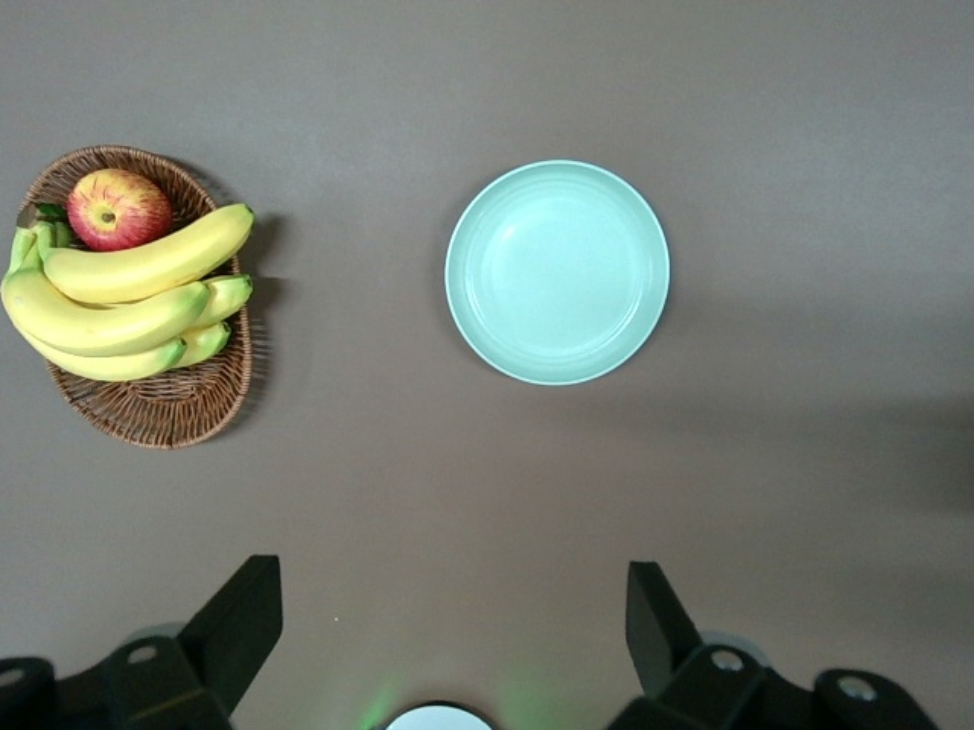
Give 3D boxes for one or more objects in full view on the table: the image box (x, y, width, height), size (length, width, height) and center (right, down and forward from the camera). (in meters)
- turquoise plate: [446, 160, 224, 225], [0.198, 0.195, 0.018], [0.065, -0.082, 0.545] m

